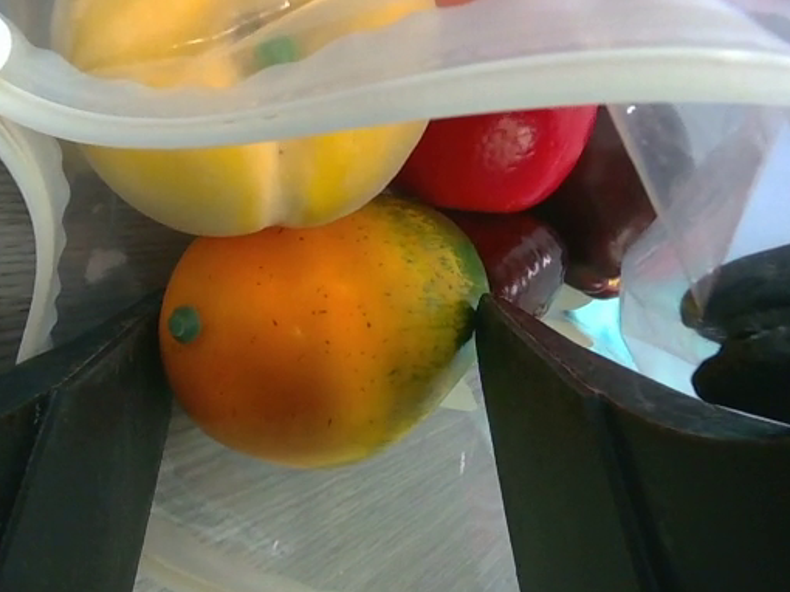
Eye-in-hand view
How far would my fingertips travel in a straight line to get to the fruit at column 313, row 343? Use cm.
3.3

